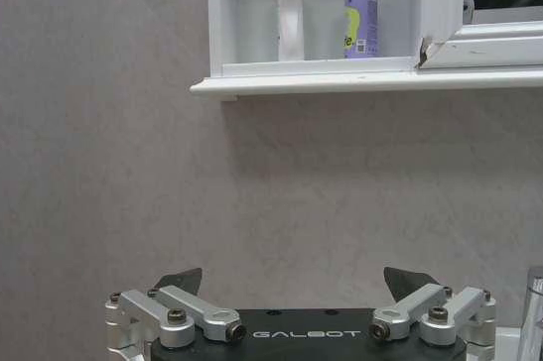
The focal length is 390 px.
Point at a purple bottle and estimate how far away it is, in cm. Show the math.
Location: (361, 1)
Endpoints: (345, 12), (376, 12)
Size in the image = 376 - 345 = 31 px
True size: about 4.0 cm
Depth = focal length * true size / size in the image = 390 * 4.0 / 31 = 50.3 cm
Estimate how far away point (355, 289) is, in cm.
63.5
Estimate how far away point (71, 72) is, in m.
0.667
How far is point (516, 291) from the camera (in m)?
0.591
